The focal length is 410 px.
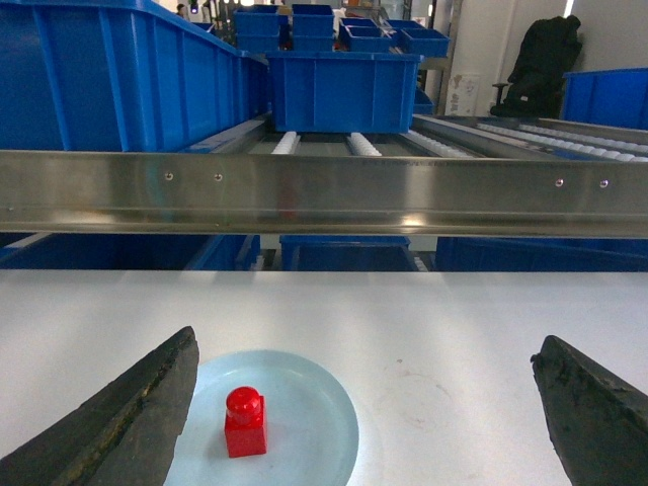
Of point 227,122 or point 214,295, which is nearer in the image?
point 214,295

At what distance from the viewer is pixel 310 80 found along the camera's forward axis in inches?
35.44

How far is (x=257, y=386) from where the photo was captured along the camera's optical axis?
39.4 centimetres

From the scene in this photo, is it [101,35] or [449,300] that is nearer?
[101,35]

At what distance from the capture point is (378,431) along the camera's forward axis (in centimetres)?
35.5

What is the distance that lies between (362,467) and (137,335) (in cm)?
29.2

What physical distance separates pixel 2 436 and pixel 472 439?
40.9 centimetres

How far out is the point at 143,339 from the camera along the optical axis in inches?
17.88

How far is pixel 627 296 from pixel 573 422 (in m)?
0.604

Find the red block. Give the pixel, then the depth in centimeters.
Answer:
(245, 421), 31.2 centimeters

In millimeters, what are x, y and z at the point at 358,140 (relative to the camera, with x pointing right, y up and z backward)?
(56, 232, -839)

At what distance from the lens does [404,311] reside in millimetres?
515

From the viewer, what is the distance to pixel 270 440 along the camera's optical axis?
13.57 inches

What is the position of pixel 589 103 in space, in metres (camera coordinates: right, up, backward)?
(0.794, 0.458, -1.238)

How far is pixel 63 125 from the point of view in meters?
0.446

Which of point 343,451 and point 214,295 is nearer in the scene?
point 343,451

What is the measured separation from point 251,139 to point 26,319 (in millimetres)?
457

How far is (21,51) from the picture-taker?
1.372 ft
